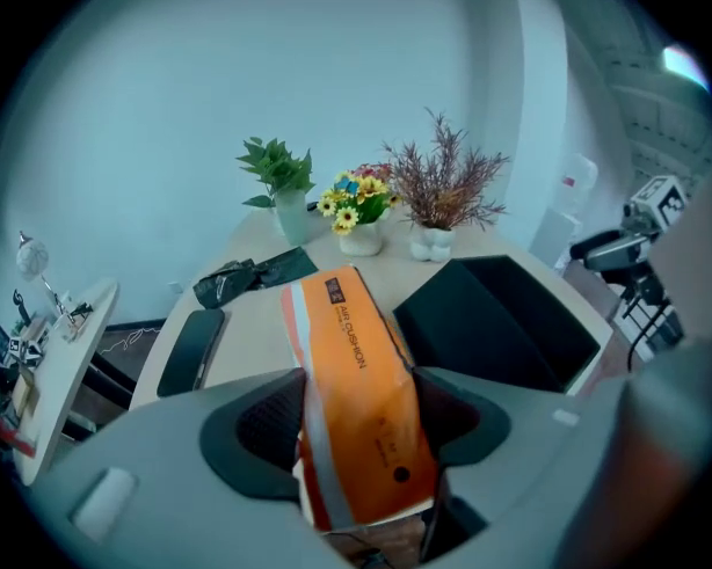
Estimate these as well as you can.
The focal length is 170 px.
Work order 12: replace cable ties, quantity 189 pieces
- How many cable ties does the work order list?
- The work order lists 189 pieces.
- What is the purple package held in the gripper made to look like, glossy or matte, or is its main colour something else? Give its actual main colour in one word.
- Orange
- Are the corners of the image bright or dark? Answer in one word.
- Dark
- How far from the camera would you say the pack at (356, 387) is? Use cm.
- 7.8 centimetres.
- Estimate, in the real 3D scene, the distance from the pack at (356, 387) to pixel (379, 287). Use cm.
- 25.4 centimetres.
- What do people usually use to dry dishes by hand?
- A dish towel
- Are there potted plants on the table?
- Yes, there are.
